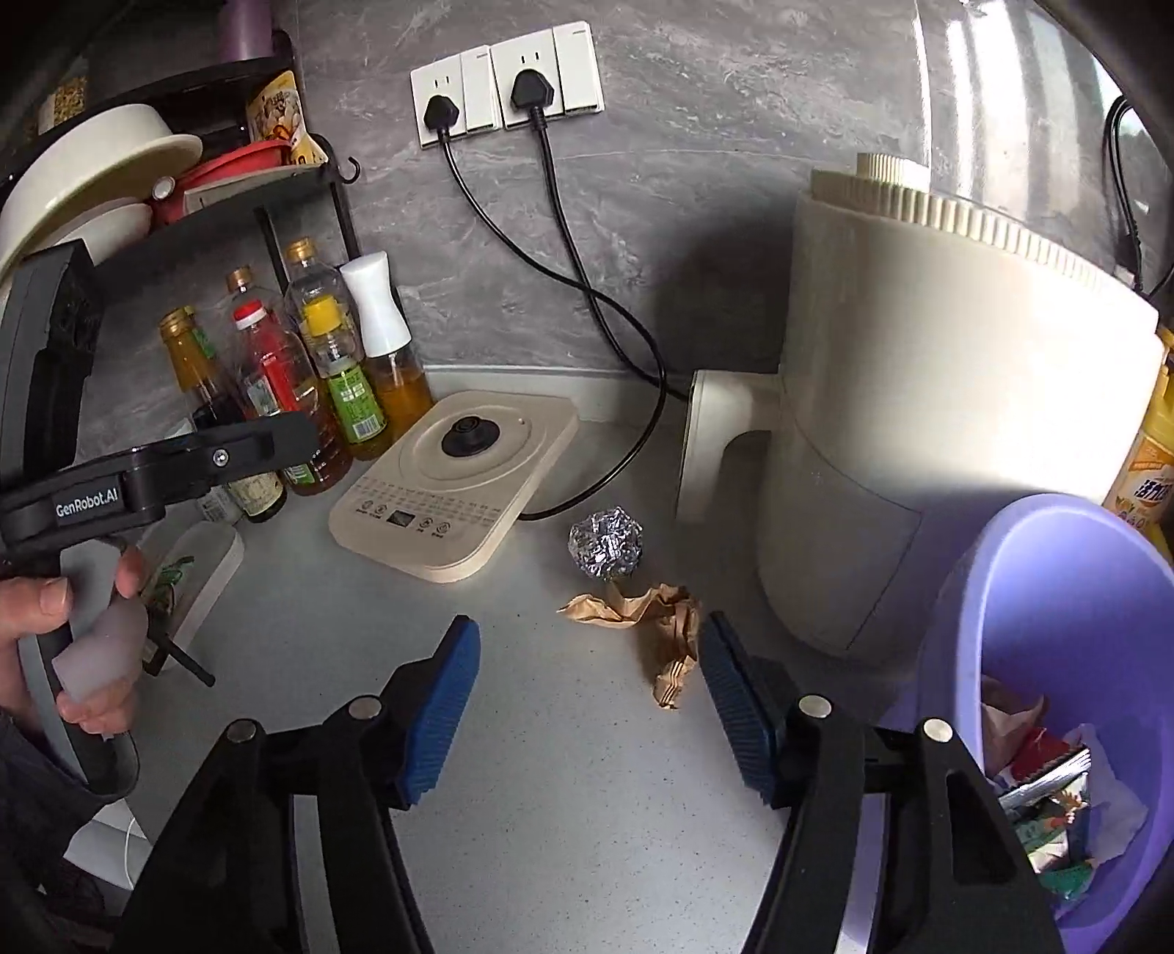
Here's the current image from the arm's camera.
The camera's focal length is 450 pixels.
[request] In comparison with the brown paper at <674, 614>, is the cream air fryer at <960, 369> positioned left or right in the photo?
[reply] right
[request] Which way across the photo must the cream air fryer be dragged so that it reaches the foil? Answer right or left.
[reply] left
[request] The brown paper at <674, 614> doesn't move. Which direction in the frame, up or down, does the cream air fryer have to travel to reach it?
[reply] down
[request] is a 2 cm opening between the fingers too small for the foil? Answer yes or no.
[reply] yes
